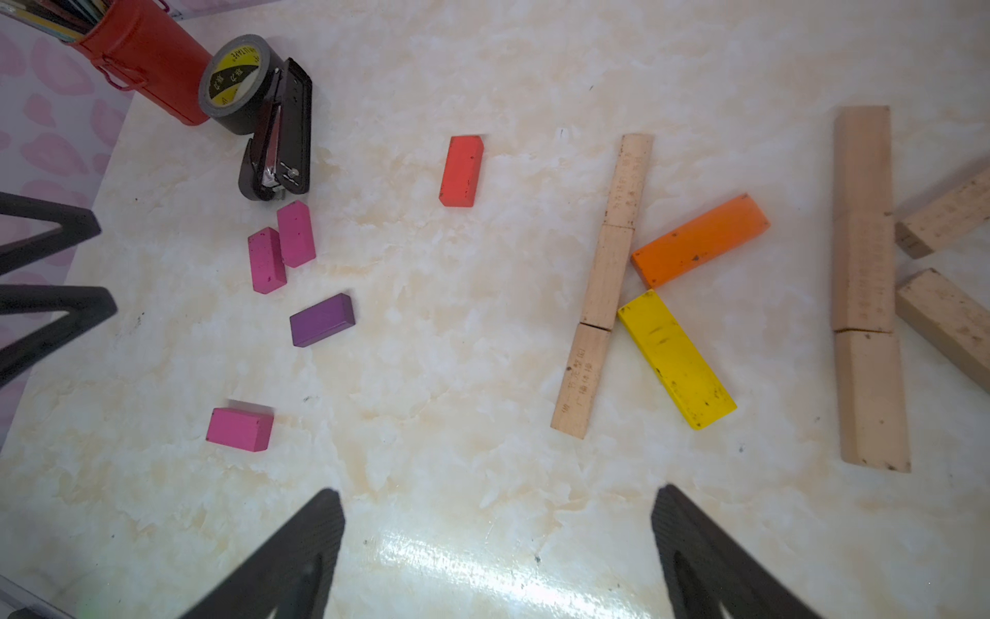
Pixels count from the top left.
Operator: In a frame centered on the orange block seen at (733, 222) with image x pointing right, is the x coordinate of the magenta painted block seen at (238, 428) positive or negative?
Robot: negative
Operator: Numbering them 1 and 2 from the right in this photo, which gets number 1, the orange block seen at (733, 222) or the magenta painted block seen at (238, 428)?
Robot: the orange block
